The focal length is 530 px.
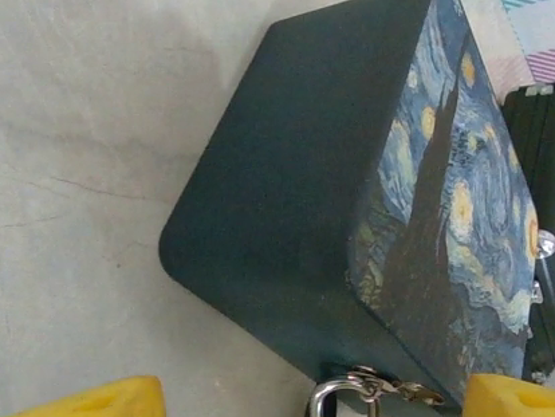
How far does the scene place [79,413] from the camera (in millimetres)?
77

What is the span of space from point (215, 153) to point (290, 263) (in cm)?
6.3

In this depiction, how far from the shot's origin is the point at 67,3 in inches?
6.02

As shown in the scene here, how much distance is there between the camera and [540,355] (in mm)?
453

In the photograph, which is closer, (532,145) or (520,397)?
(520,397)

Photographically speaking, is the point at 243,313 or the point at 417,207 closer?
the point at 417,207

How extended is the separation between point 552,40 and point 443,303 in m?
0.56

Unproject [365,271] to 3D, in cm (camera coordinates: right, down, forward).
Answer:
(2.3, 1.6, 13.4)

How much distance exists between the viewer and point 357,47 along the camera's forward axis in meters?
0.18

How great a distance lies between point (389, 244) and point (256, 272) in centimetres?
3.8

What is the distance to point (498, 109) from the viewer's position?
22.8 centimetres

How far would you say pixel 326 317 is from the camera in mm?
151

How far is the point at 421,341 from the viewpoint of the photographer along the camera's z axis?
0.523ft

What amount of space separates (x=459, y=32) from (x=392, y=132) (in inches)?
2.81

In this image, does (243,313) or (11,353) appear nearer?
(11,353)

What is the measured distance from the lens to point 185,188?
0.18m

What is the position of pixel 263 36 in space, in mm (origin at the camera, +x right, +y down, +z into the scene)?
(-6, -72, 221)

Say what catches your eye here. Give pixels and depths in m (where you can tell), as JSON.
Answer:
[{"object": "shackle", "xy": [337, 409]}, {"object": "painted tin", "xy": [330, 189], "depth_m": 0.144}]
